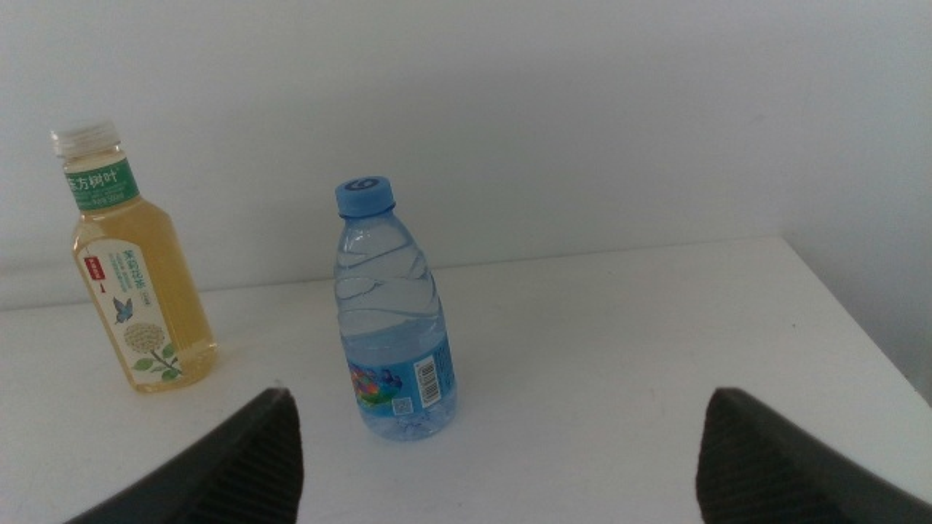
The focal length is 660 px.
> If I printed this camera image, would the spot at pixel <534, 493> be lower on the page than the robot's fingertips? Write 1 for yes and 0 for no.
1
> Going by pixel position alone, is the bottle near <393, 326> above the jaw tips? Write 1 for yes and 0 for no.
1
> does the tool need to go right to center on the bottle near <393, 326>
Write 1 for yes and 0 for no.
0
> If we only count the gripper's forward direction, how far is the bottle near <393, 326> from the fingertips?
Approx. 24.6 cm
